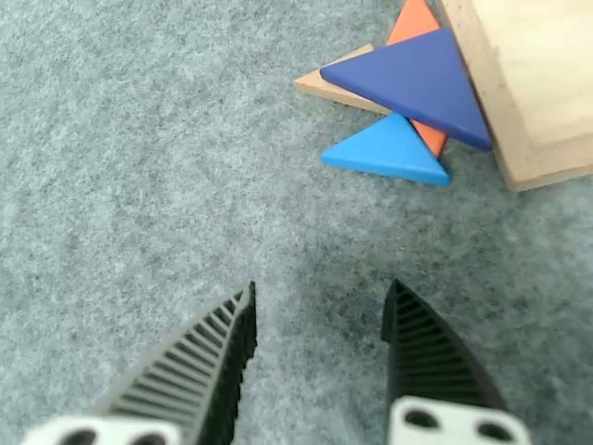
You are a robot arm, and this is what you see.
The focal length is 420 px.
Give the 3D distance separating the dark blue triangle @ x=417, y=80 and the light blue triangle @ x=388, y=153. I need it in meters. About 0.026 meters.
How far from the camera would you say the dark blue triangle @ x=417, y=80 is, in meters? Roughly 0.140 meters from the viewpoint.
Give an estimate of the distance between pixel x=373, y=82 and pixel x=124, y=154. I need it in meters. I get 0.110 meters.
Depth estimate for the light blue triangle @ x=388, y=153, please. I need it in meters. About 0.140 meters from the camera.
How far is pixel x=327, y=375 away from pixel x=514, y=329, in meters? ~0.058 meters
Figure out whether pixel x=124, y=154 or pixel x=327, y=375 is nearer the camera. It's pixel x=327, y=375.
